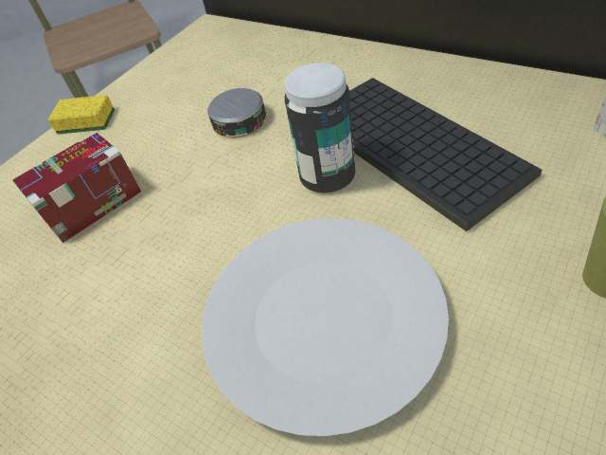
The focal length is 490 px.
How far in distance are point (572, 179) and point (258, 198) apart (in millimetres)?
384

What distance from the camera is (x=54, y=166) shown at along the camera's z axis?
0.617 metres

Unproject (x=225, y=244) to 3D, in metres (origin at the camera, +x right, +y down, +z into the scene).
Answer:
(-0.094, 0.020, 0.589)

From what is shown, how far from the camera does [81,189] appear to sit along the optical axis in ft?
1.997

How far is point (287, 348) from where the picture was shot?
0.481m

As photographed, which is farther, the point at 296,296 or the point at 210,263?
the point at 210,263

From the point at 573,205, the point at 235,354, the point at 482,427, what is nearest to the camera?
the point at 482,427

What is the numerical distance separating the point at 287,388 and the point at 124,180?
1.195ft

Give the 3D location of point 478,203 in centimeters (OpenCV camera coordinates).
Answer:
(20.0, -2.8, 55.4)

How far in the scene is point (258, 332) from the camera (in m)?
0.498

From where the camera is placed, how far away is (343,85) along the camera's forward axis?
52.4 centimetres

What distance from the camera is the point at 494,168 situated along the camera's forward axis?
0.587 meters

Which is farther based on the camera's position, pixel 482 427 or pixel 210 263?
pixel 210 263

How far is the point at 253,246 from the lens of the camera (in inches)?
21.88

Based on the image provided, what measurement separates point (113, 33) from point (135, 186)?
1.629 metres

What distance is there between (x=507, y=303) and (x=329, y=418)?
0.211 metres

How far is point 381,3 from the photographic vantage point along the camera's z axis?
2.673ft
